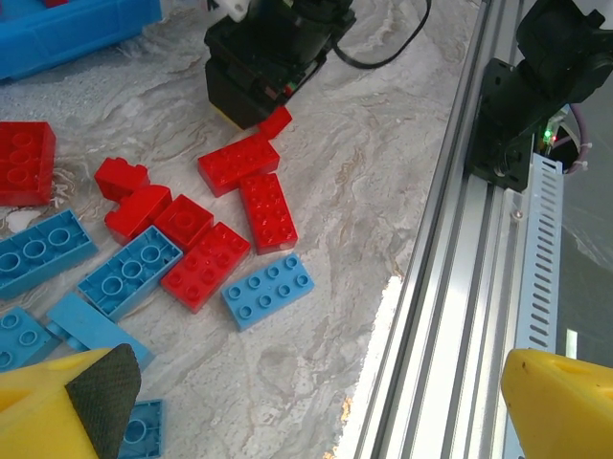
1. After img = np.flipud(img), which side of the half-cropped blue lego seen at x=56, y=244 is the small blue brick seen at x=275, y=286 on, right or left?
right
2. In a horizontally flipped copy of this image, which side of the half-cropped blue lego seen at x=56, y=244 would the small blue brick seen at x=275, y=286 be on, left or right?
left
